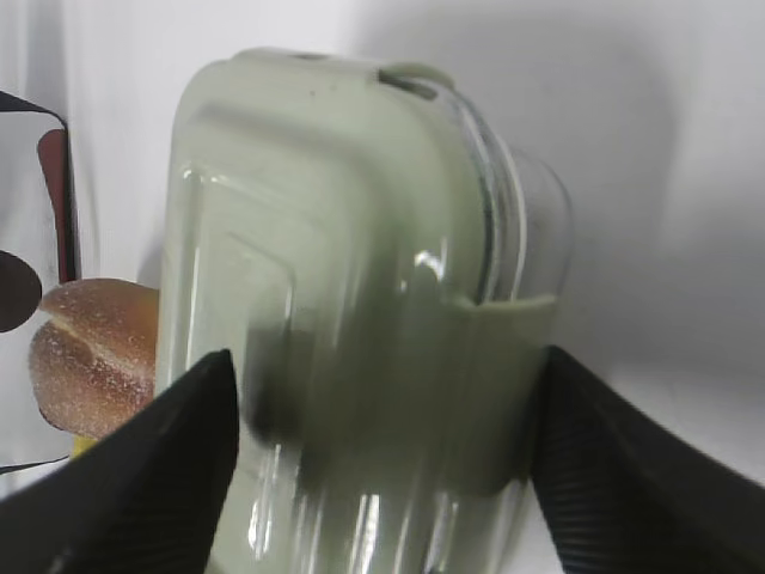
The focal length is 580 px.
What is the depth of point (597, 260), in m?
0.133
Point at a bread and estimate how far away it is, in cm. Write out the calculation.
Pixel: (91, 355)
Edge pixels: (88, 436), (97, 279)
Span in the image = √((97 - 88)² + (436 - 279)²) = 157 px
Real span ≈ 7.0 cm
Distance from the camera = focal length · real span / span in the image = 580 · 7.0 / 157 = 25.9 cm
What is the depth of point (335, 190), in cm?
10.0
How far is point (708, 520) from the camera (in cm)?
6.4
